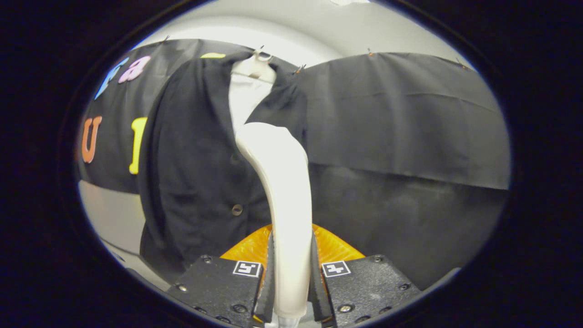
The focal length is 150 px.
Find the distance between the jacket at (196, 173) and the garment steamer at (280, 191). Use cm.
Roughly 19.4 cm.
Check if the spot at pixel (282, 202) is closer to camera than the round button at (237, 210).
Yes.
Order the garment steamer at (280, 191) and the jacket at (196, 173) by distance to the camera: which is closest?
The garment steamer.
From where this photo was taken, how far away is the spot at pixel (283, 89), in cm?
Roughly 32.0 cm.
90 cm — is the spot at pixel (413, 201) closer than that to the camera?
Yes.
